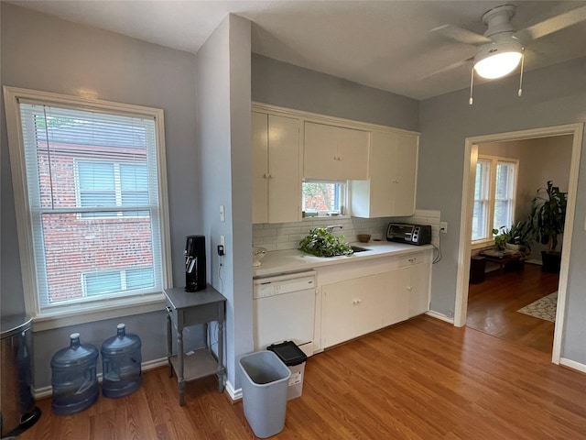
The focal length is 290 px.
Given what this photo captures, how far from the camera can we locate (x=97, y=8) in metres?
1.82

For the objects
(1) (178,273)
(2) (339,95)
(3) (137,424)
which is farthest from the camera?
(2) (339,95)

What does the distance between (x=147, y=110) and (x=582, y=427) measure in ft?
12.1

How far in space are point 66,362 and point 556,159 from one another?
25.5ft

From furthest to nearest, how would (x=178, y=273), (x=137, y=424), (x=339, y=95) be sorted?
(x=339, y=95), (x=178, y=273), (x=137, y=424)

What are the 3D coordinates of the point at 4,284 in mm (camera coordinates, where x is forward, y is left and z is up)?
(1897, 1862, -416)

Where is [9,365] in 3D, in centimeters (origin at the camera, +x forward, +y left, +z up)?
(173, 167, -85)

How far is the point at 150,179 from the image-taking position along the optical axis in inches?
91.9

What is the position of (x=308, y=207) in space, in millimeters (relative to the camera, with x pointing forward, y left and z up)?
(3230, -166, 136)

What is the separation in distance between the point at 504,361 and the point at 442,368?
633 mm

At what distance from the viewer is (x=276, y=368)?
204 centimetres

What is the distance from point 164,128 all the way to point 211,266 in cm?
115

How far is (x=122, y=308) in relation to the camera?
7.39 feet

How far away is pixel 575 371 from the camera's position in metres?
2.50

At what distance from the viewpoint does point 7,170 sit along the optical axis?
1862mm

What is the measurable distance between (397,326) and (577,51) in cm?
292

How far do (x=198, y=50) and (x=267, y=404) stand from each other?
8.49ft

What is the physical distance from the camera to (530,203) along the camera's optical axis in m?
5.95

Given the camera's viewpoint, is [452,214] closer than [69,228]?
No

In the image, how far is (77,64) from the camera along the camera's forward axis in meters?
2.01

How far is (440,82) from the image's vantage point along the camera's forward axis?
3037 mm

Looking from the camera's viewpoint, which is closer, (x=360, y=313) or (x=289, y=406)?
(x=289, y=406)

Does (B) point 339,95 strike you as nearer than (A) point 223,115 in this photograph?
No
